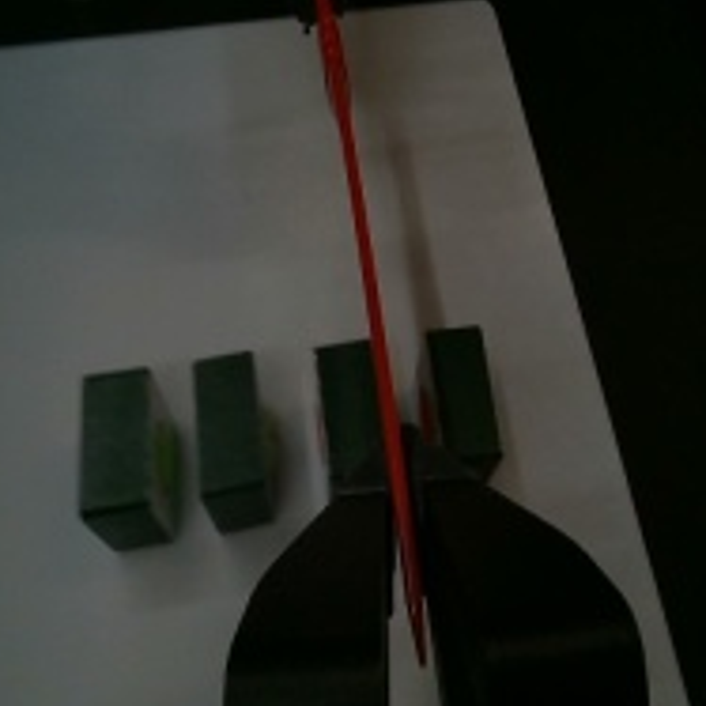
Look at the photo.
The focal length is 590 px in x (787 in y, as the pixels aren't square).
Estimate the camera's range to the board located at [58, 243].
254 mm.
Give me the range from the camera to point [54, 220].
257 mm.
Checking: how far is point [673, 549] from my camera right now?
215 mm.
Order point [198, 88] and point [307, 311] by distance to the camera: which is closest?
Point [307, 311].
how much behind point [54, 692] is point [470, 122]
83 mm.
i need the depth for point [575, 262]
255 mm.
